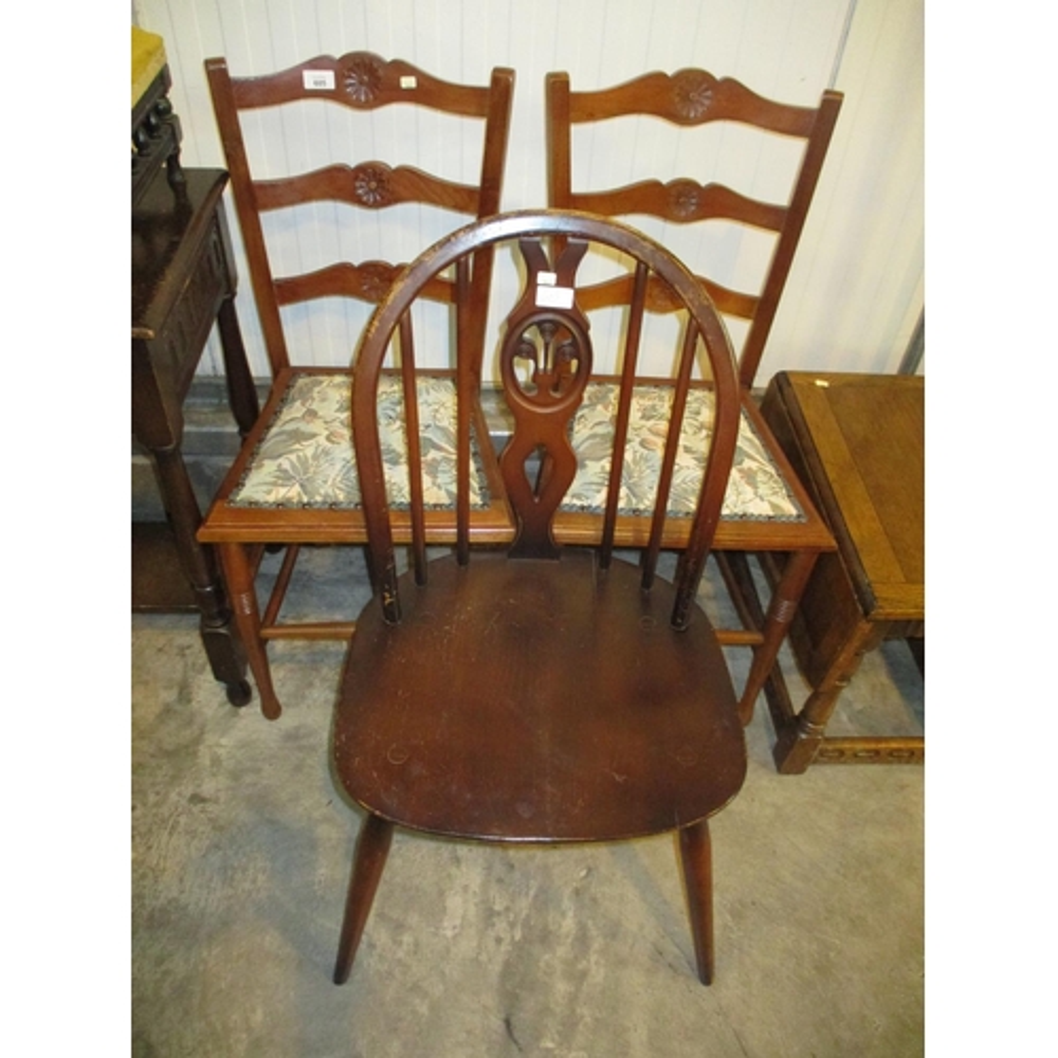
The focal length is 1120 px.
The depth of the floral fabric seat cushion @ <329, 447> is 1.487 meters.
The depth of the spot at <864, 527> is 1.477 meters.
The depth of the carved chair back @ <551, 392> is 1.242 meters.
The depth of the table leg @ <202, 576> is 1.509 meters.
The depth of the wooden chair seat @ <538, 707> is 1.255 meters.
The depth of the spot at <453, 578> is 1.392 meters.
